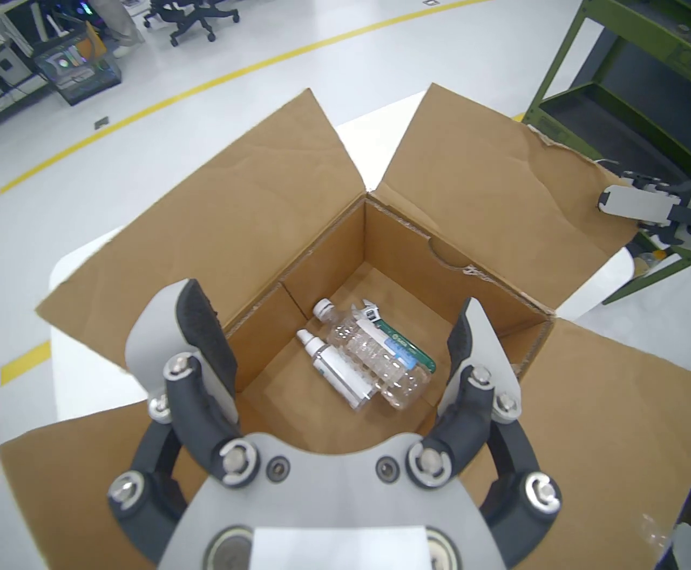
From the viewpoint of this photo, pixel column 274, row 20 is 82.8 in away.
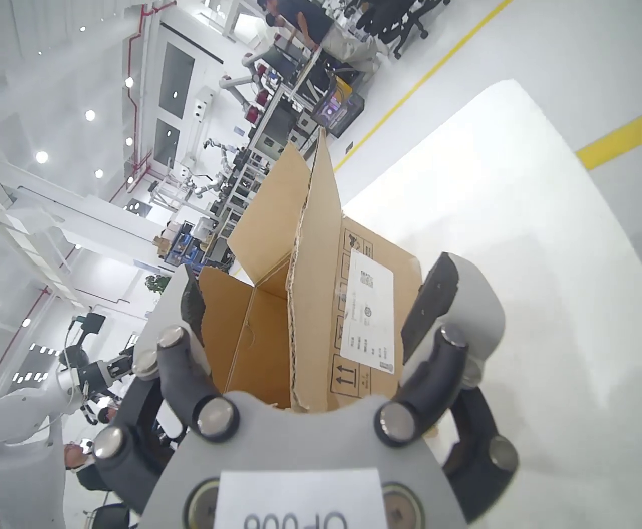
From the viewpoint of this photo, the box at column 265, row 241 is 18.1 in away.
